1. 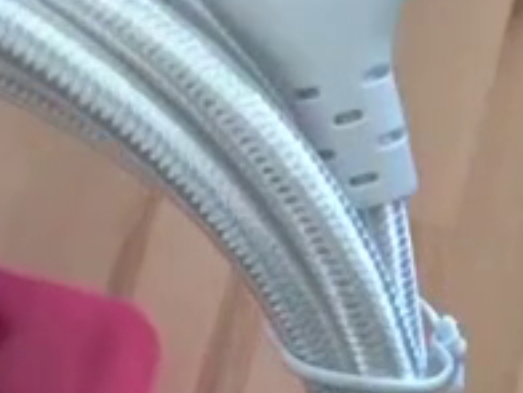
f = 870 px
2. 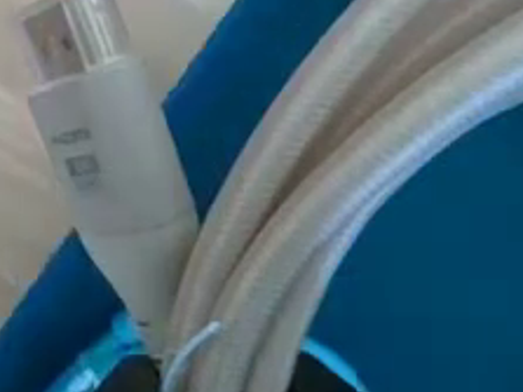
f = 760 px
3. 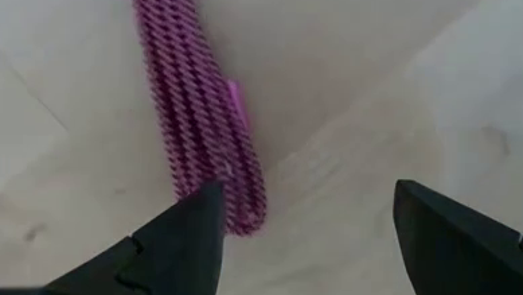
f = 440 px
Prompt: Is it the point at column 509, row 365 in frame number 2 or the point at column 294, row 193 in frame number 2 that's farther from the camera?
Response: point at column 509, row 365 in frame number 2

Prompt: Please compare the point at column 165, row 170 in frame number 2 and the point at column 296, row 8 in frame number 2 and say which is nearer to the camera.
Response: point at column 165, row 170 in frame number 2

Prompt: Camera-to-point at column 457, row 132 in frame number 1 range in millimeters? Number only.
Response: 406

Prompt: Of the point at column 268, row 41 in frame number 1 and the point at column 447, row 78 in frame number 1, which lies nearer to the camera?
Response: point at column 268, row 41 in frame number 1

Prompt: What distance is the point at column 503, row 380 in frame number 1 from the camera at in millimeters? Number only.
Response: 385

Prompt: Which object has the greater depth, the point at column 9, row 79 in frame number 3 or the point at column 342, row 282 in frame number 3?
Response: point at column 342, row 282 in frame number 3

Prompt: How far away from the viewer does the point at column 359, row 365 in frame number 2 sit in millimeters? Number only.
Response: 233

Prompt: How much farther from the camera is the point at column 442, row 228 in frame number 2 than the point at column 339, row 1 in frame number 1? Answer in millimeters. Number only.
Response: 152

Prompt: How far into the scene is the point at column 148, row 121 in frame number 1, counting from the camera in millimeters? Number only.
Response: 77

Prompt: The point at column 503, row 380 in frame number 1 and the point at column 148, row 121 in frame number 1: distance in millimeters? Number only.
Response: 343

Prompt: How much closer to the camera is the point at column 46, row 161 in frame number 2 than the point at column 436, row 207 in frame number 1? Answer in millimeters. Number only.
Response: 188

